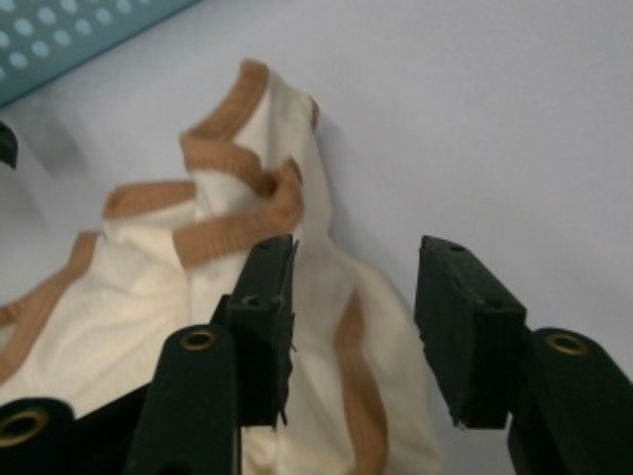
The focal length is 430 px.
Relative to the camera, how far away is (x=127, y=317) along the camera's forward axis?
0.191 meters

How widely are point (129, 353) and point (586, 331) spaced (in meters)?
0.186

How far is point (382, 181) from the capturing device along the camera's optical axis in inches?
8.60

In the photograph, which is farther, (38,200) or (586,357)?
(38,200)

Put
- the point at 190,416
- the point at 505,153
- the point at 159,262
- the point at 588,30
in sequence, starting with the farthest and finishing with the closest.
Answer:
the point at 588,30, the point at 505,153, the point at 159,262, the point at 190,416

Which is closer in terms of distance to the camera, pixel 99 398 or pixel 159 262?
pixel 99 398

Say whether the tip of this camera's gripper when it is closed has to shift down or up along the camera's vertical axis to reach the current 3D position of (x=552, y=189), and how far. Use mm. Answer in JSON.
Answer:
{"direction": "up", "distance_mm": 30}

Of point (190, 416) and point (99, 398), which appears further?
point (99, 398)

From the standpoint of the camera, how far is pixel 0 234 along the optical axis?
0.755 feet

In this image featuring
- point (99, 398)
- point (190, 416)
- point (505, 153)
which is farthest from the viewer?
point (505, 153)

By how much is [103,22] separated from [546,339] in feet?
1.061

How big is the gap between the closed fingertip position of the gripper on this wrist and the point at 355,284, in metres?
0.068

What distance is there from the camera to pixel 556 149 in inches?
8.52

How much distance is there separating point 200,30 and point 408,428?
0.929 feet

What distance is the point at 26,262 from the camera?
21.9cm

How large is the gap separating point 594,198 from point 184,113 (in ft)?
0.738

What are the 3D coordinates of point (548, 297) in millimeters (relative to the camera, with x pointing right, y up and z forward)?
(97, -25, 179)

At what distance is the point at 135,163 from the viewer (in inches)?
9.61

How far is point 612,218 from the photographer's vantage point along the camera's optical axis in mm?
194

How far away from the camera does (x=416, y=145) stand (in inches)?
8.97

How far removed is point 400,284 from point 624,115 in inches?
5.99

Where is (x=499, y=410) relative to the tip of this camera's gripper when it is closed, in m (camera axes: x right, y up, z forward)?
(0.023, -0.023, -0.040)

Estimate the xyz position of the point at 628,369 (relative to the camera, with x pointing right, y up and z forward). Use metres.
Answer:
(0.118, -0.050, 0.163)

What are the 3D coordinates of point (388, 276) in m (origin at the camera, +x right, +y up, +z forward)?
(0.032, -0.017, 0.192)

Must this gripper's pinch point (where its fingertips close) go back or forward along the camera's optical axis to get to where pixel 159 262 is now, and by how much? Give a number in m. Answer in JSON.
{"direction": "forward", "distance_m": 0.081}

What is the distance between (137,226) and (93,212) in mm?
55

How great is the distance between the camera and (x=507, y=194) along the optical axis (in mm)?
207
